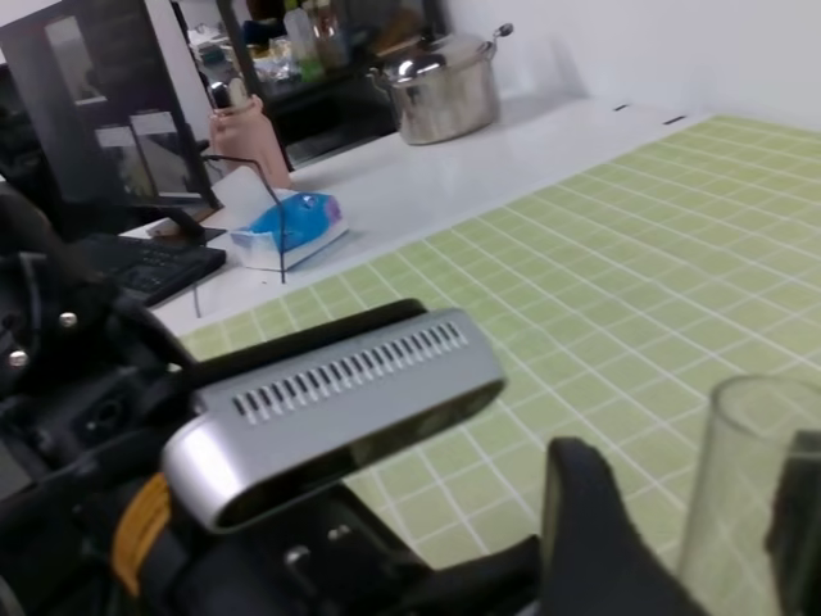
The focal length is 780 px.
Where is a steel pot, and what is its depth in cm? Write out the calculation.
Position in the image: (440, 86)
Endpoints: (439, 39), (463, 134)
Apparent size = sqrt((463 - 439)^2 + (134 - 39)^2) = 98 px
True size ≈ 18.9 cm
Distance = focal length * true size / apparent size = 780 * 18.9 / 98 = 150.4 cm
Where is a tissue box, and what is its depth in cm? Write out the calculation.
Position in the image: (314, 223)
Endpoints: (240, 261), (337, 203)
Apparent size = sqrt((337 - 240)^2 + (261 - 203)^2) = 113 px
True size ≈ 16.7 cm
Distance = focal length * true size / apparent size = 780 * 16.7 / 113 = 115.3 cm
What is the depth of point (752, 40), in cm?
101.6
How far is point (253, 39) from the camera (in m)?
2.528
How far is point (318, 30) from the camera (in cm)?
200.9
